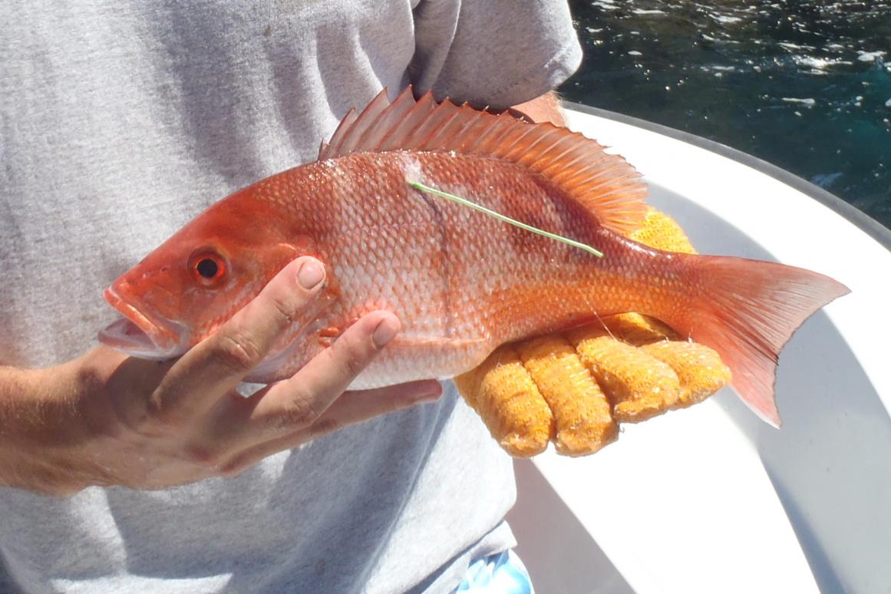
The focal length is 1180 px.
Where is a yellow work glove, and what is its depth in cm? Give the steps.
Position in the image: (592, 375)
Edge pixels: (487, 426), (682, 338)
Size in pixels = sqrt((682 - 487)^2 + (426 - 338)^2) = 214 px
True size: about 9.6 cm
Depth = focal length * true size / size in pixels = 1180 * 9.6 / 214 = 52.9 cm
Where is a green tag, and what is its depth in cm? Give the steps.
Position in the image: (504, 217)
Edge pixels: (410, 182), (602, 255)
Size in pixels = sqrt((602 - 410)^2 + (255 - 182)^2) = 205 px
True size: about 9.4 cm
Depth = focal length * true size / size in pixels = 1180 * 9.4 / 205 = 54.1 cm
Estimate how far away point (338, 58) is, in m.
0.60
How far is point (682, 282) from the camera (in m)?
0.56
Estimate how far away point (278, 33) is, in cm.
57.7
